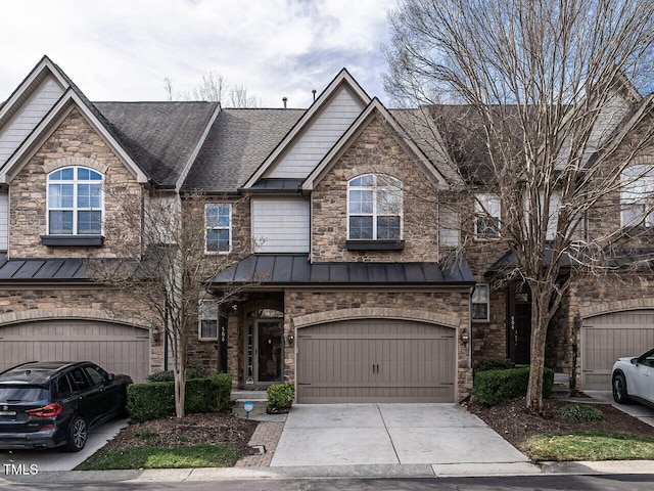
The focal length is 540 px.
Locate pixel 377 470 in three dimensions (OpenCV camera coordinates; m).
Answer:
(0.85, 3.76, 8.98)

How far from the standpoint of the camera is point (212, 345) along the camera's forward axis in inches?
630

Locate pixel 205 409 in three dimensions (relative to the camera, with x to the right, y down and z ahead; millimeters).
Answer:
(-2834, 3838, 12523)

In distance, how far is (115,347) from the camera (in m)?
14.3

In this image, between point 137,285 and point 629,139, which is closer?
point 137,285

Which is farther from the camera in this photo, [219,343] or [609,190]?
[219,343]

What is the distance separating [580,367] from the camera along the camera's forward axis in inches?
565

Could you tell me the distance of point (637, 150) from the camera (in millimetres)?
10922

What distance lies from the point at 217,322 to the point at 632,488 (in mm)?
10888

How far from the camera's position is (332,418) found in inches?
492

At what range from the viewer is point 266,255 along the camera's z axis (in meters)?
15.5

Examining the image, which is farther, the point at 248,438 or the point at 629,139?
the point at 629,139

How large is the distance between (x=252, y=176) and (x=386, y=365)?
6637mm

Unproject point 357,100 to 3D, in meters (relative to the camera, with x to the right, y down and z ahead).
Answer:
(0.92, -4.42, 16.34)

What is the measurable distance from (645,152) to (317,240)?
951 cm

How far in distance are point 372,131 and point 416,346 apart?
602cm

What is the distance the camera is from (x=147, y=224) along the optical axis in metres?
13.1

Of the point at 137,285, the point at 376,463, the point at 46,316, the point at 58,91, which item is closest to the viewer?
the point at 376,463

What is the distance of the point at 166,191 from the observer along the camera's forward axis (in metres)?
15.9

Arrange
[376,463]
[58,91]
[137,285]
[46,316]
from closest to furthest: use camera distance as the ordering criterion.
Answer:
[376,463]
[137,285]
[46,316]
[58,91]

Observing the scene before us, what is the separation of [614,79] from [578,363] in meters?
7.33

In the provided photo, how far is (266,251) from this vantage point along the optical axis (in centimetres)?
1554

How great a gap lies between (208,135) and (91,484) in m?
13.2
